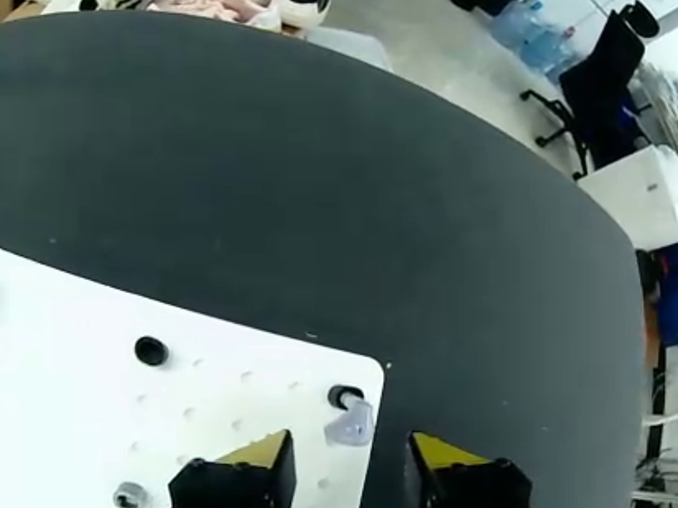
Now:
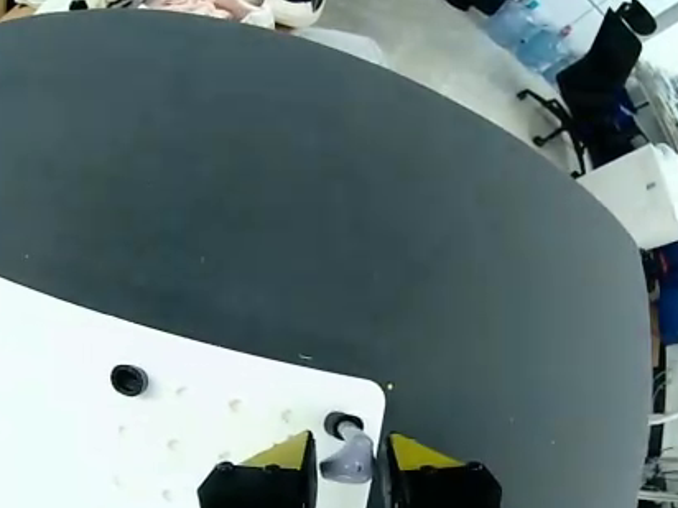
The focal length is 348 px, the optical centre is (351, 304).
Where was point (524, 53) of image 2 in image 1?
[527, 54]
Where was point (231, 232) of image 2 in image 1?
[245, 220]
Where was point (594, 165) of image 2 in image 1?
[596, 166]
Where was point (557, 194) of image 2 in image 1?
[556, 195]
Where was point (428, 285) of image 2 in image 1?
[426, 273]
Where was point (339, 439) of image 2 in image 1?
[341, 408]
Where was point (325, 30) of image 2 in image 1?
[330, 30]
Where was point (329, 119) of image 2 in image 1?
[336, 118]
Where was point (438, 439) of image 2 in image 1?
[435, 417]
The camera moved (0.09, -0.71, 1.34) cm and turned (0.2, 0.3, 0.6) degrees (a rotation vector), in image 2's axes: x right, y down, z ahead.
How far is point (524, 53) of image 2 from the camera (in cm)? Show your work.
Match in image 1: (527, 54)
Lens distortion: too large to triangulate
Depth ≈ 184.5 cm
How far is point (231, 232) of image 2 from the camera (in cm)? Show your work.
Match in image 1: (245, 220)
Lens distortion: too large to triangulate
Depth ≈ 13.7 cm
